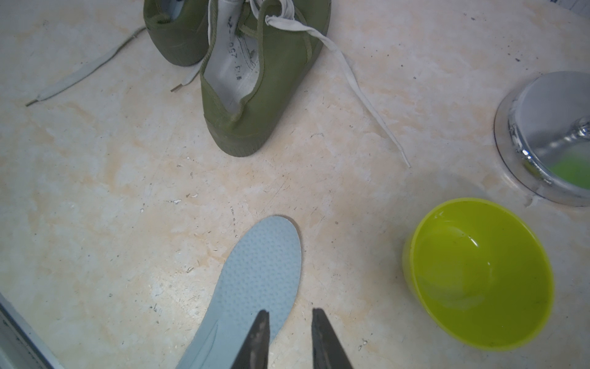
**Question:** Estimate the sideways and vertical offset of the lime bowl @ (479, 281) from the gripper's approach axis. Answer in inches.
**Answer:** Right 7.3 in / down 2.9 in

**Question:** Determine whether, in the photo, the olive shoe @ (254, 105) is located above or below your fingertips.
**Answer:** Above

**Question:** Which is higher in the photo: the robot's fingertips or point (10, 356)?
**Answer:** The robot's fingertips

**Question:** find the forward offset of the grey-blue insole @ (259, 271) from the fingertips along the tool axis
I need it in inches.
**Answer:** Approx. 3.9 in

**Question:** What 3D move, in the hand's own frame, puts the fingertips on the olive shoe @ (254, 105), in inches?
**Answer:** Left 1.6 in / up 2.7 in / forward 6.4 in

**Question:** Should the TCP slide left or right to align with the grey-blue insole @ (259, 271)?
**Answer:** Left

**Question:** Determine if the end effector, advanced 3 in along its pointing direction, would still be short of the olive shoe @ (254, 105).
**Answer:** Yes

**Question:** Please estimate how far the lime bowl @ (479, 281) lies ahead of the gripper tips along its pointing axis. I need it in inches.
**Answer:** Approx. 3.4 in

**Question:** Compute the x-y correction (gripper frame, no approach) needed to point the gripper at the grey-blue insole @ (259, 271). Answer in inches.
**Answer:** Left 1.4 in / down 3.1 in

